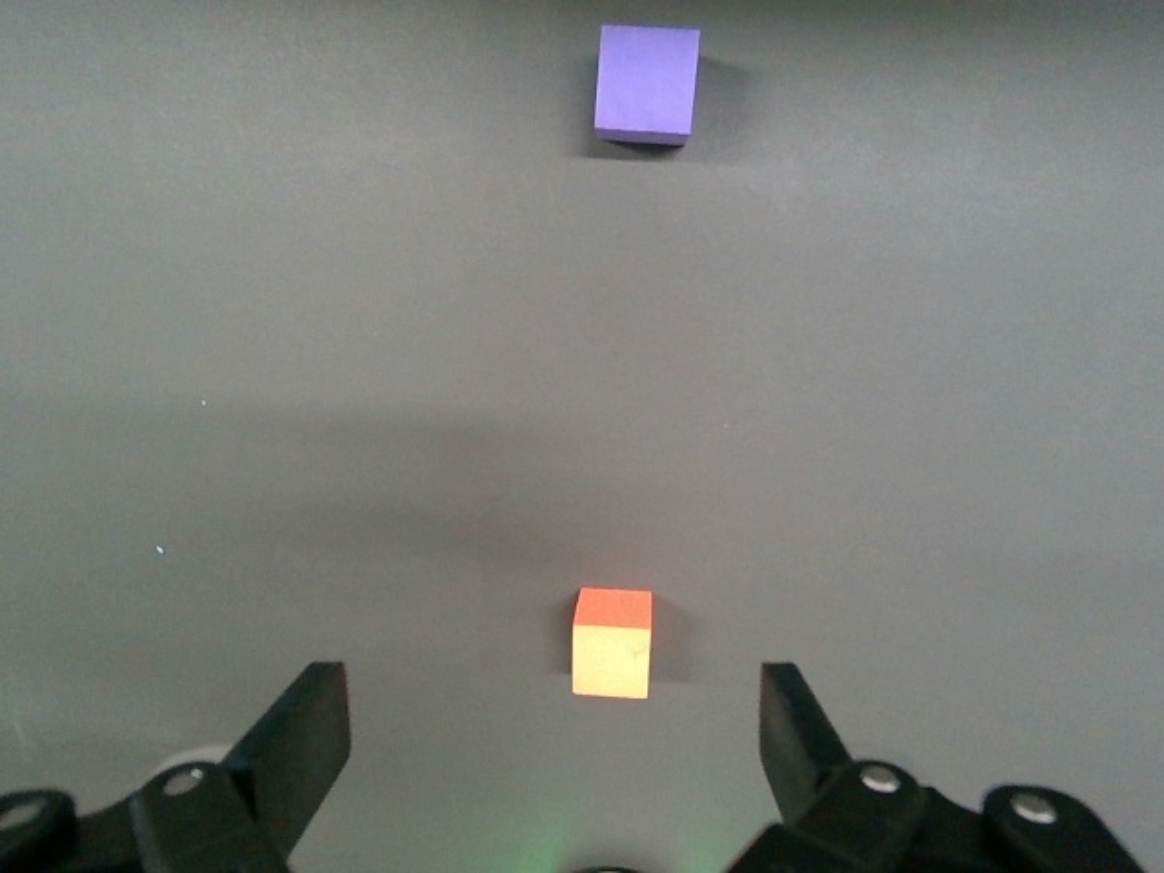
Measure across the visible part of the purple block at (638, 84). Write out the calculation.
Real size ≈ 5.9 cm
Opposite edges: (597, 81), (693, 88)
Apparent size = √((693 − 597)² + (88 − 81)²) = 96 px
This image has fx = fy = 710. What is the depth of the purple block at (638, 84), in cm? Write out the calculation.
Depth = focal length × real size / apparent size = 710 × 5.9 / 96 = 43.6 cm
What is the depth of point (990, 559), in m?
0.55
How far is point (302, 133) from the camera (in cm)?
51.5
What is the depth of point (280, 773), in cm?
12.0
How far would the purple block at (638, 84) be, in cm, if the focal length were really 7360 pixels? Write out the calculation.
Depth = focal length × real size / apparent size = 7360 × 5.9 / 96 = 452.3 cm
